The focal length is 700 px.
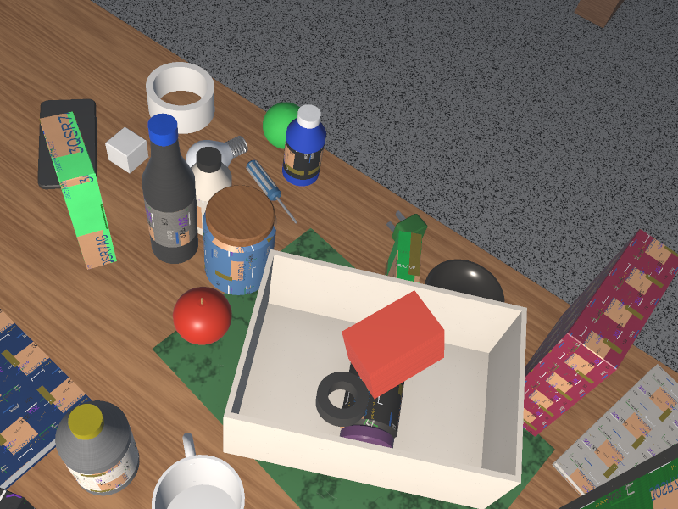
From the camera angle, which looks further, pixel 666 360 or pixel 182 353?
pixel 666 360

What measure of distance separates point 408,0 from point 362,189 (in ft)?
4.602

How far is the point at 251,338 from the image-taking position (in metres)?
0.736

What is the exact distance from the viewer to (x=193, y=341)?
2.681 feet

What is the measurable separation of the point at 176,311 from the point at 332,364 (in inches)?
7.78

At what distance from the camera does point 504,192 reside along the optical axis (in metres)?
1.847

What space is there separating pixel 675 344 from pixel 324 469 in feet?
3.996

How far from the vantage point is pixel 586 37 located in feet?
7.338

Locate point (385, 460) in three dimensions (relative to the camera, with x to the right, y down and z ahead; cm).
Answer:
(4.7, 20.7, 70.8)

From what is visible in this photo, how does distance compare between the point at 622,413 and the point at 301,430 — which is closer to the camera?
the point at 301,430

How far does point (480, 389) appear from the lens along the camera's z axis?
34.13 inches

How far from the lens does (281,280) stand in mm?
835

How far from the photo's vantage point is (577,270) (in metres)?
1.748

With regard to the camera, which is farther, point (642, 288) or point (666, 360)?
point (666, 360)

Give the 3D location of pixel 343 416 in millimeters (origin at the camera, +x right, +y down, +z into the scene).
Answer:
(5, 170, 736)

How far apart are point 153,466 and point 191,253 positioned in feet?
0.884

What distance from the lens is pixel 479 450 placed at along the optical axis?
2.710 feet
